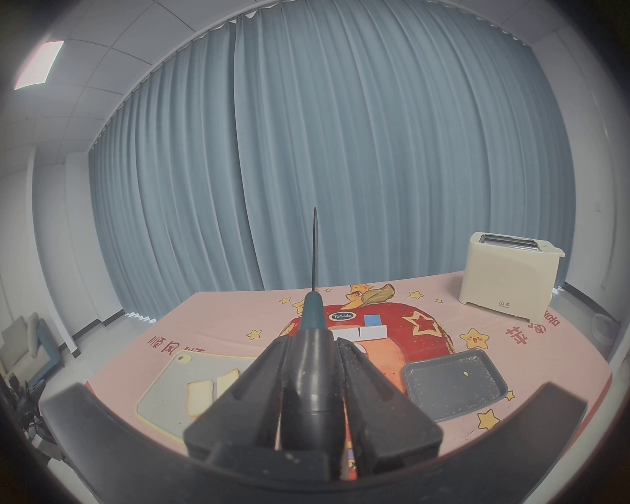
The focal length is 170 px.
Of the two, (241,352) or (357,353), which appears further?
(241,352)

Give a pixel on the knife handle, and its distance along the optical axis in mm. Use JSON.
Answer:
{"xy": [314, 368], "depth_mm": 63}

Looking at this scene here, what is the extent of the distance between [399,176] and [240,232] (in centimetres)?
100.1

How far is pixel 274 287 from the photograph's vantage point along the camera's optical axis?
1.13 m

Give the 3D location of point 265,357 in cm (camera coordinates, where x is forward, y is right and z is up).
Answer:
(6.6, -2.2, -4.6)

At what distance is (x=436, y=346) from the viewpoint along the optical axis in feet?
0.84

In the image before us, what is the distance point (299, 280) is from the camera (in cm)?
110.9

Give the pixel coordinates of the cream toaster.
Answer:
(511,275)

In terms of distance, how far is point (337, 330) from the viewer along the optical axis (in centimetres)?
32.6

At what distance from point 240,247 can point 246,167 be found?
1.667ft

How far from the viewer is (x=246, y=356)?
1.013 feet

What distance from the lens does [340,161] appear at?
0.85 meters

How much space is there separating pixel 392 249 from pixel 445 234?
0.34 m

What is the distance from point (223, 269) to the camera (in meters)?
1.19

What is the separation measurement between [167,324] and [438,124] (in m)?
1.51

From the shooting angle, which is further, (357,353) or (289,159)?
(289,159)

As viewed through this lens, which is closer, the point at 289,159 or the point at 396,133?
the point at 396,133

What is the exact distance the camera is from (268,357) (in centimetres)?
6.7

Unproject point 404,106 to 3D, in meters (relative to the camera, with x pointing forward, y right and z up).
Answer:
(0.675, 0.480, 0.792)
